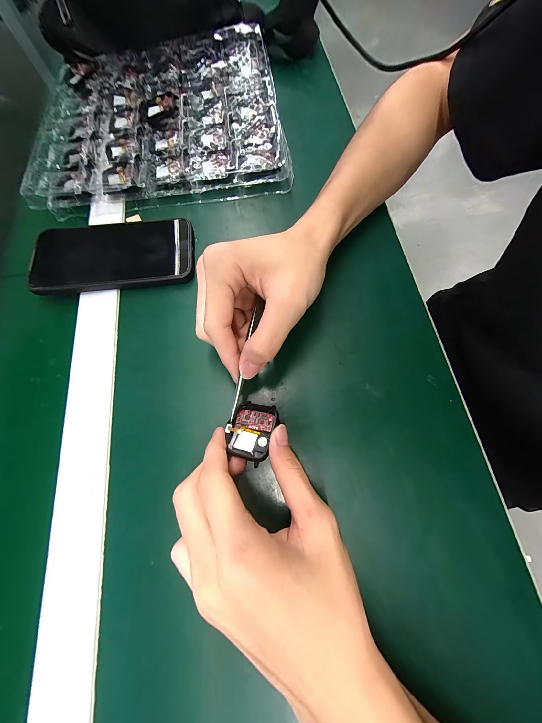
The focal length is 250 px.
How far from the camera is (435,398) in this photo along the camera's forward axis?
214 millimetres

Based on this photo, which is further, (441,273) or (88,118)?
(441,273)

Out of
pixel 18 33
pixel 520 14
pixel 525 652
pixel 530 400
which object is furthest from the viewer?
pixel 18 33

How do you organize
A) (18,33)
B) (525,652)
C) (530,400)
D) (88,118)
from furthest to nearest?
(18,33) → (88,118) → (530,400) → (525,652)

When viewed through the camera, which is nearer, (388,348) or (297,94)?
(388,348)

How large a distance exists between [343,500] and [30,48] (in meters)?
1.554

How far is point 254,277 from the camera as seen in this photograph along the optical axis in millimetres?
174

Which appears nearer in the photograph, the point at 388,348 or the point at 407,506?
the point at 407,506

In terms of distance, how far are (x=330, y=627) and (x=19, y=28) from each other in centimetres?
158.0

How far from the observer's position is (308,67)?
1.209ft

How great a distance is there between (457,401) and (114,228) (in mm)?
378

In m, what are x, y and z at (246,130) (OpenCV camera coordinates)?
(-0.030, -0.279, 0.301)

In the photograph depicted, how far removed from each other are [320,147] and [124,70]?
0.997 ft

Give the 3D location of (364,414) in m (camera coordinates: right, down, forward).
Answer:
(0.080, 0.045, 0.211)

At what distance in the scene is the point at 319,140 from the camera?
326 millimetres

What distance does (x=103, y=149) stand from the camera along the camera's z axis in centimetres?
31.4

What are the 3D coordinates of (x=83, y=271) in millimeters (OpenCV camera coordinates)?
(-190, -91, 252)

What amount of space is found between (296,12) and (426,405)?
0.536m

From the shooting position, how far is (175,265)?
0.251m

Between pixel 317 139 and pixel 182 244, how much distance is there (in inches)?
9.38

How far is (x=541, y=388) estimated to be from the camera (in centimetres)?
26.1

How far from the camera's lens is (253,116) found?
1.005ft

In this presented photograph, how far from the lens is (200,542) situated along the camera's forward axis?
0.453 feet
